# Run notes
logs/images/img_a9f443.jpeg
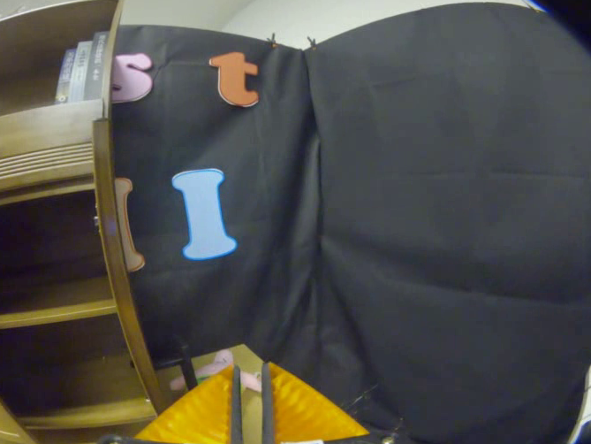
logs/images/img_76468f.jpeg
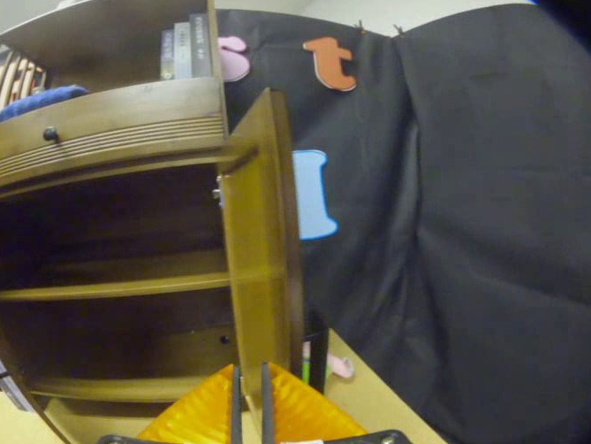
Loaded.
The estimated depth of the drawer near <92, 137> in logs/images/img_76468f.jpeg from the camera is 32.7 cm.
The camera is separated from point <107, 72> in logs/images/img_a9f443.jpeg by 36.9 cm.
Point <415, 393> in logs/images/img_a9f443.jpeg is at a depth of 75.5 cm.
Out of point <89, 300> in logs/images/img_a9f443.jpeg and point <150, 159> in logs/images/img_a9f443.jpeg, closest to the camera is point <89, 300> in logs/images/img_a9f443.jpeg.
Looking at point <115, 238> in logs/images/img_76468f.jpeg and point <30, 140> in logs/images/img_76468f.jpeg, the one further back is point <115, 238> in logs/images/img_76468f.jpeg.
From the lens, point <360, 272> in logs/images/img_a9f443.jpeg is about 94.5 cm away.
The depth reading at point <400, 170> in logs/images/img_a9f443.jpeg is 80.0 cm.
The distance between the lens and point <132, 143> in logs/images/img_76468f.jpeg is 34.9 cm.
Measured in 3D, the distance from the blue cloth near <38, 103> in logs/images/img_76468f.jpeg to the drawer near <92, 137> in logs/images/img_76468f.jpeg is 17.9 cm.
